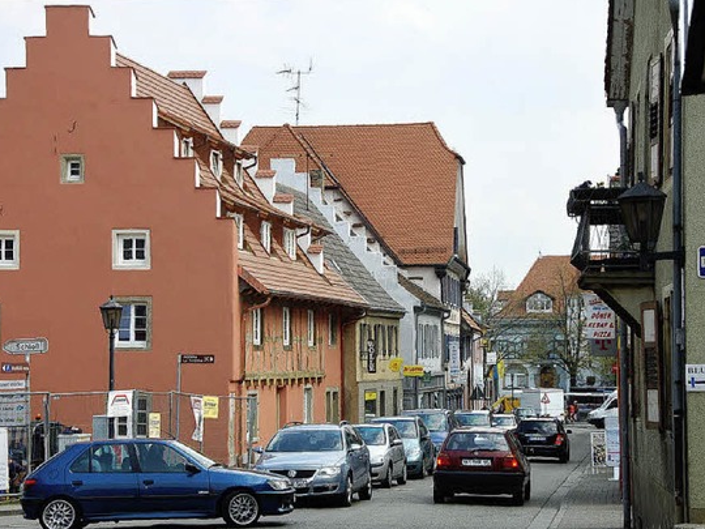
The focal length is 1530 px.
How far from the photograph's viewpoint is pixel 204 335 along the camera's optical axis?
40.5 metres

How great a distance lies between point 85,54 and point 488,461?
17.4 metres

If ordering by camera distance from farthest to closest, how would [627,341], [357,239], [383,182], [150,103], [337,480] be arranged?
[383,182] > [357,239] > [150,103] > [337,480] > [627,341]

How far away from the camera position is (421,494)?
3376 cm

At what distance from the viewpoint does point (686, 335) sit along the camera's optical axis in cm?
1445

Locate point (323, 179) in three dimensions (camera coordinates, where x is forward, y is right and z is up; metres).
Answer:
(66.64, -1.28, 3.69)

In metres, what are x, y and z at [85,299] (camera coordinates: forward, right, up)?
(40.95, -7.14, -0.94)

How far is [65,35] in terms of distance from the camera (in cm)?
4075

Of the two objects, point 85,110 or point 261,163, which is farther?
point 261,163

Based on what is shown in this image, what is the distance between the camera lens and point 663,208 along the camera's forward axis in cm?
1546

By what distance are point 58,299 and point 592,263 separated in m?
25.7

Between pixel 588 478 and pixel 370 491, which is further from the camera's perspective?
pixel 588 478

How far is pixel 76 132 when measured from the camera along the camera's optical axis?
1606 inches

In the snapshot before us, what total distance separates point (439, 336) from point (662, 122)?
59634mm

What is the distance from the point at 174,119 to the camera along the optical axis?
139ft

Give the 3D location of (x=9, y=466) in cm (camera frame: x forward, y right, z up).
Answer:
(2997, -670, -396)

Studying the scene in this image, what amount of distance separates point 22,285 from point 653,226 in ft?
96.1

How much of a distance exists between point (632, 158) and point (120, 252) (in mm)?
21593

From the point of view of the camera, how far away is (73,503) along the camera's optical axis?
22407 mm

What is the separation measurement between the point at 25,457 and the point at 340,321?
82.7ft

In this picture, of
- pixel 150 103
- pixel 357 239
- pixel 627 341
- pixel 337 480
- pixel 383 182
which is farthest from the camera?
pixel 383 182

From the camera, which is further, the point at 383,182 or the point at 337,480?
the point at 383,182

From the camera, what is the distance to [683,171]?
47.6 ft
